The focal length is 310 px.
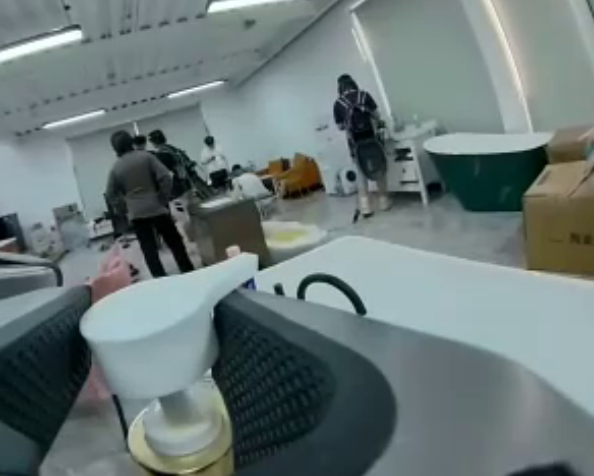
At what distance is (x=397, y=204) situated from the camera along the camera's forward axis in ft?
12.864

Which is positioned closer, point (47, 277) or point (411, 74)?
point (47, 277)

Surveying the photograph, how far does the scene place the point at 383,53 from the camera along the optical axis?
12.444 feet

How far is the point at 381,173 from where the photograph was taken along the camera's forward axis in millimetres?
3743

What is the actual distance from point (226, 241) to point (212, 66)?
356.5cm

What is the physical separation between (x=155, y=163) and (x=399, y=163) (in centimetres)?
275.6

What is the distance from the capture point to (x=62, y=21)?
1.692 meters

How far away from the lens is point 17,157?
371.2cm

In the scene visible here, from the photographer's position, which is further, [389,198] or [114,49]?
[389,198]

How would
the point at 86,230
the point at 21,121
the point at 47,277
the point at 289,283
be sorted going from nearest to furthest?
the point at 47,277 → the point at 289,283 → the point at 21,121 → the point at 86,230

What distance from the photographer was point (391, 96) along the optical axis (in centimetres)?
403.8

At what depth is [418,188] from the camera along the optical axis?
3.655 meters

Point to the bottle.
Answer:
(177, 448)

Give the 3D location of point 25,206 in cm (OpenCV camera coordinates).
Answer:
(-472.0, -22.6, 406.8)

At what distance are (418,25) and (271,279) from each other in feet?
11.281

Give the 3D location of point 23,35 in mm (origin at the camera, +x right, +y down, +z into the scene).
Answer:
(-2410, -1769, 1576)

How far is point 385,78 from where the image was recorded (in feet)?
13.006

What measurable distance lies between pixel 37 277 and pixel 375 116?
386.5 centimetres
